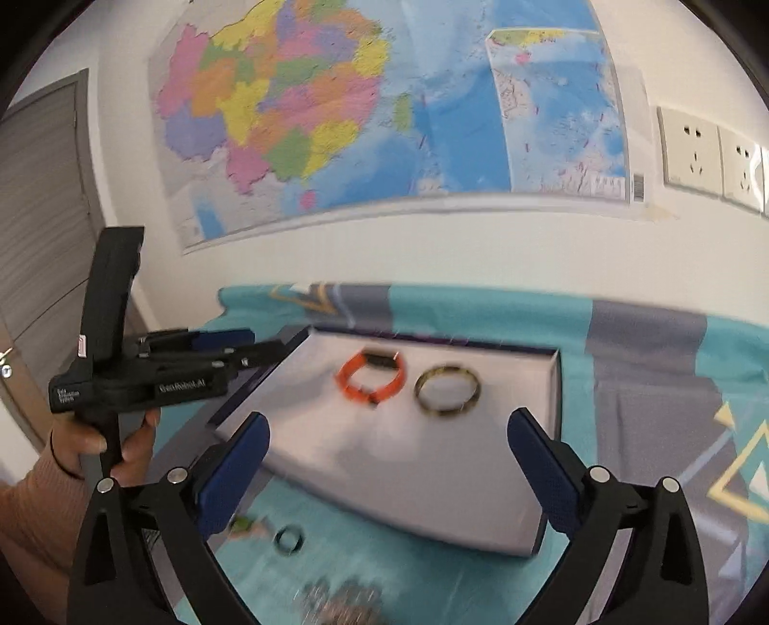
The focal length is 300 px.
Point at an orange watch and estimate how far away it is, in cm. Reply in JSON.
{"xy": [393, 361], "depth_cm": 29.7}
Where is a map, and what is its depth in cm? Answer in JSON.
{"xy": [289, 109], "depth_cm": 31.0}
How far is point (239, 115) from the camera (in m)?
0.34
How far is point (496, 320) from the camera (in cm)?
32.9
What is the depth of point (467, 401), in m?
0.24
